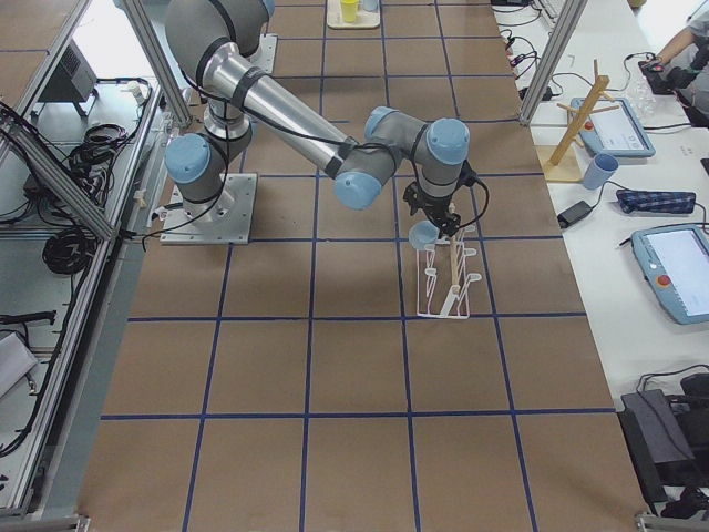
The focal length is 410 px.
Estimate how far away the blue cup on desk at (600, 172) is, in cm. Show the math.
Edge pixels: (592, 189), (609, 155)
True span ≈ 11.7 cm
Span in pixels = √((609 - 592)² + (189 - 155)²) = 38 px
Distance from the camera = focal length · true span / span in pixels = 410 · 11.7 / 38 = 126.2 cm
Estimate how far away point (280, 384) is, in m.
0.98
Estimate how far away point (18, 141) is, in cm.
142.0
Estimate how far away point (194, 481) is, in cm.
87.9
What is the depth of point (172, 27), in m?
0.67
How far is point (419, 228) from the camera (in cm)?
101.2
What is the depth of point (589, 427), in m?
0.93
